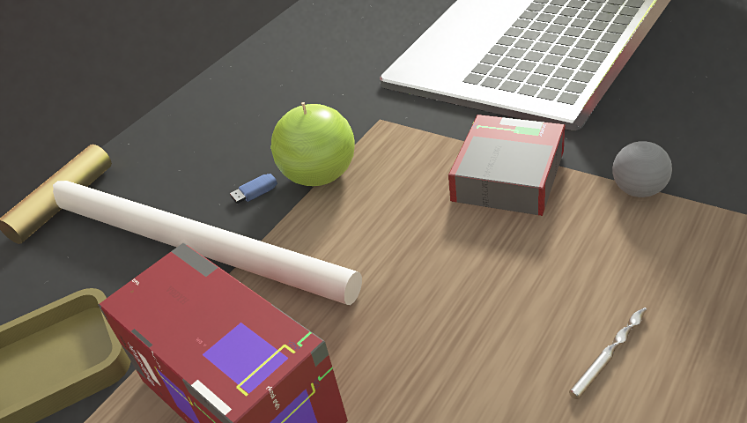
Relative to the camera, the box at (507, 164) sits at a depth of 57.3 cm.
From where the picture was taken, pixel (308, 353) is about 39.6 cm away.
In this photo, of pixel (175, 22) and pixel (474, 229), the more distant one is pixel (175, 22).
From where the picture was taken, the plug at (254, 189) is about 63.0 cm away.
